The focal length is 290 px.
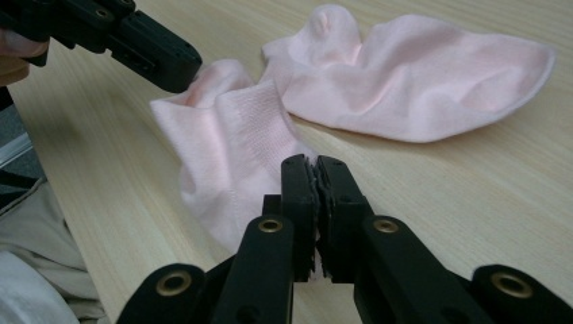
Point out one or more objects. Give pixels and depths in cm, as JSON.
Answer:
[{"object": "ribbed fabric", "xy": [237, 145], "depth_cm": 9.9}]

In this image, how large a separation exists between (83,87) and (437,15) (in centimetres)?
28.9

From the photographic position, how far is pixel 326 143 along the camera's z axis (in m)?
0.178

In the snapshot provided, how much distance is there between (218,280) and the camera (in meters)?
0.061

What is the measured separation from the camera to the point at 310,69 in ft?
0.653

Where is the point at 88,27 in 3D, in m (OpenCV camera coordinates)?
(-0.088, -0.061, 0.130)

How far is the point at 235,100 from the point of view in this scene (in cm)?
10.1

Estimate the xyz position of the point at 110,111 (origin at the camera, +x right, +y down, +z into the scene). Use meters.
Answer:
(-0.136, -0.040, 0.226)

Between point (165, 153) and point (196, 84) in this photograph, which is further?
point (165, 153)

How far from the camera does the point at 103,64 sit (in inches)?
10.09

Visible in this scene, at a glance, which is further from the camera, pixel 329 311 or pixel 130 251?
pixel 130 251

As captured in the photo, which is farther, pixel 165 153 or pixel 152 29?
pixel 165 153

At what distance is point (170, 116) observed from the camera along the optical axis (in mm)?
101

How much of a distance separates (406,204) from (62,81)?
0.291 metres

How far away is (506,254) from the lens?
13.4 cm

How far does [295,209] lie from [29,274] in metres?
0.262

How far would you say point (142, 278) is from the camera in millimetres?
158

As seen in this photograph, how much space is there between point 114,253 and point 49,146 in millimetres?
114
